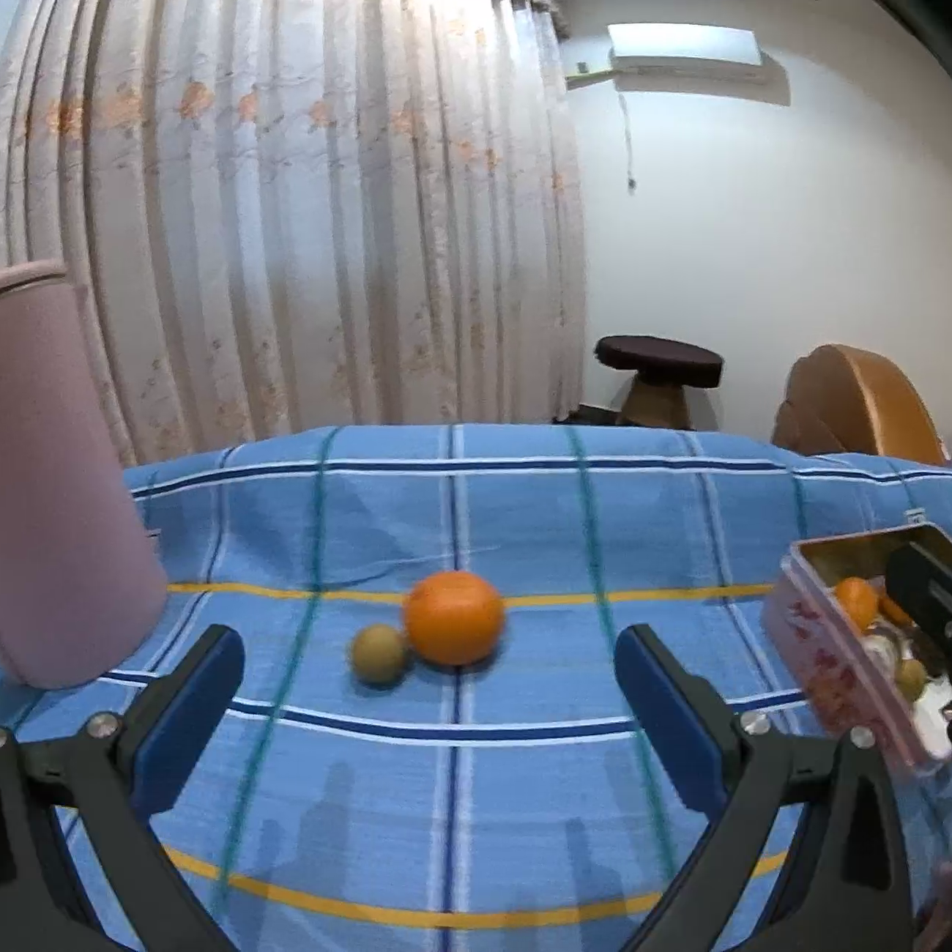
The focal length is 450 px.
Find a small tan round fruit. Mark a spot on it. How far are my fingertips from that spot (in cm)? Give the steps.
Where the fingertips would meet: pixel (426, 617), depth: about 13.1 cm
Small tan round fruit: pixel (381, 646), depth: about 18.9 cm
Ahead = object depth - fingertip depth = 18.9 - 13.1 = 5.8 cm
Right of the fingertips: about -2.0 cm
Down from the fingertips: about 2.9 cm
Distance = sqrt(ahead^2 + right^2 + down^2) = sqrt(5.8^2 + (-2.0)^2 + 2.9^2) = 6.8 cm
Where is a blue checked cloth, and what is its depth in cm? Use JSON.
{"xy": [478, 811], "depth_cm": 13.6}
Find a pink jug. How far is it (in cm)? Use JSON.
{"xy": [56, 530], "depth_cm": 16.4}
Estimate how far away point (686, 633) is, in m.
0.200
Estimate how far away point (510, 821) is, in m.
0.132
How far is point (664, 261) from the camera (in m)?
1.888
